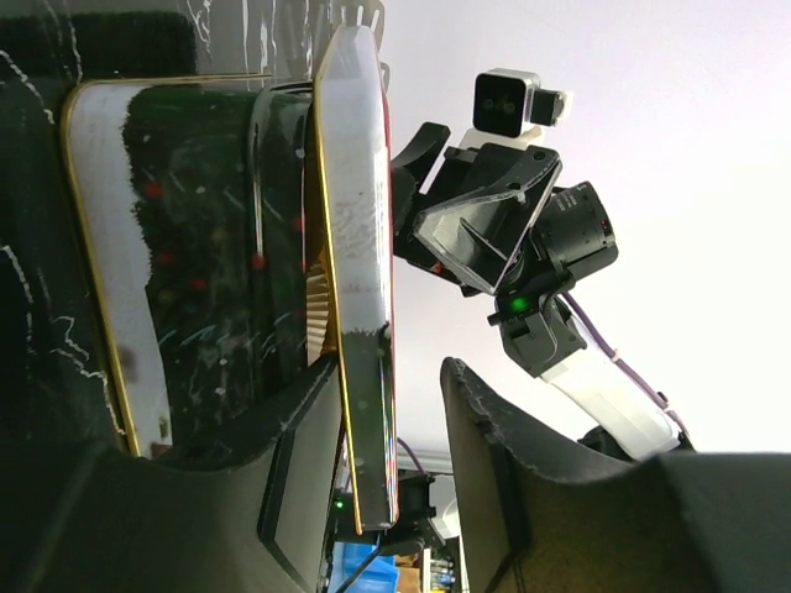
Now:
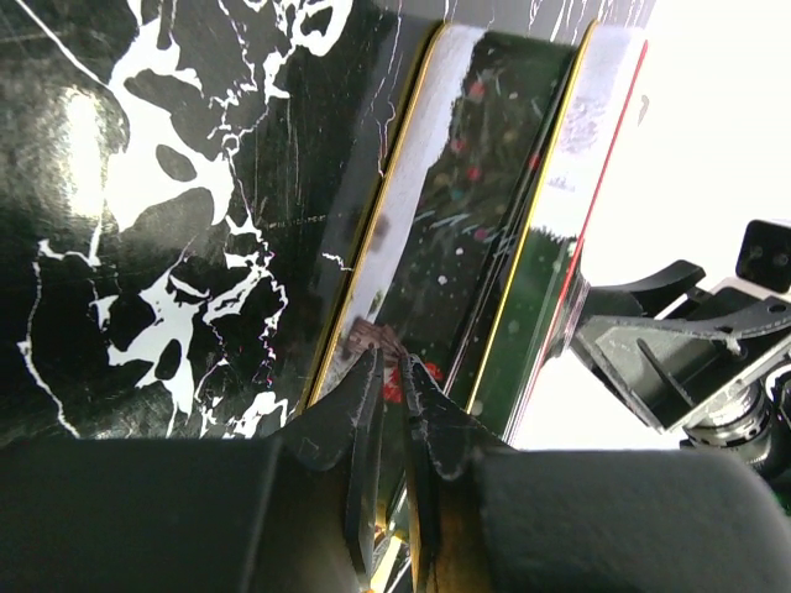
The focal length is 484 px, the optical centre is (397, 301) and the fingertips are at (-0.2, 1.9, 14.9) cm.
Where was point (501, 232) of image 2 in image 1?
[257, 336]
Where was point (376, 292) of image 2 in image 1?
[158, 417]
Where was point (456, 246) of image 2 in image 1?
[218, 357]
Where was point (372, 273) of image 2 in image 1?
[143, 403]
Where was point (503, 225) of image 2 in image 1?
[256, 329]
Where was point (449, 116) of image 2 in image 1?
[137, 226]
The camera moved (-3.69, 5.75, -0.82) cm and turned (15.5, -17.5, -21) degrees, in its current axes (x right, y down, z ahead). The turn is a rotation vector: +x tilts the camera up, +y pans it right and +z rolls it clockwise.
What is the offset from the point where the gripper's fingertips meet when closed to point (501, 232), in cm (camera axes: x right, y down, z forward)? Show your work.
In image 1: (257, 336)
Lens distortion: small
Without the rotation = (257, 336) rotated by (-15.5, 17.5, 21) degrees = (376, 440)
Parallax in y = 440 - 232 = 208 px
Pixels from centre = 440 - 301 = 139 px
Depth = (focal length * move down - pixels from centre * move ahead) / parallax = (484 * 5.75 - 139 * (-0.82)) / 208 = (2783 - (-113.98)) / 208 = 2896.98 / 208 = 13.9 cm
Right of the camera = (x - centre x) * depth / focal length = (501 - 397) * 13.9 / 484 = 3.0 cm
Down from the camera = (y - centre y) * depth / focal length = (232 - 301) * 13.9 / 484 = -2.0 cm
From the fingertips = (right, down, depth) - fingertips = (3.0, -2.0, 13.9) - (-0.2, 1.9, 14.9) = (3.2, -3.9, -1.0) cm
Between the fingers? no
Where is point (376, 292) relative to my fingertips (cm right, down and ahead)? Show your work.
In image 1: (158, 417)
Lens distortion: small
Without the rotation = (158, 417) rotated by (-15.5, 17.5, 21) degrees = (262, 476)
Parallax in y = 476 - 292 = 184 px
Pixels from centre = 476 - 301 = 175 px
Depth = (focal length * move down - pixels from centre * move ahead) / parallax = (484 * 5.75 - 175 * (-0.82)) / 184 = (2783 - (-143.5)) / 184 = 2926.5 / 184 = 15.9 cm
Right of the camera = (x - centre x) * depth / focal length = (376 - 397) * 15.9 / 484 = -0.7 cm
Down from the camera = (y - centre y) * depth / focal length = (292 - 301) * 15.9 / 484 = -0.3 cm
From the fingertips = (right, down, depth) - fingertips = (-0.7, -0.3, 15.9) - (-0.2, 1.9, 14.9) = (-0.5, -2.2, 1.0) cm
Between the fingers? no
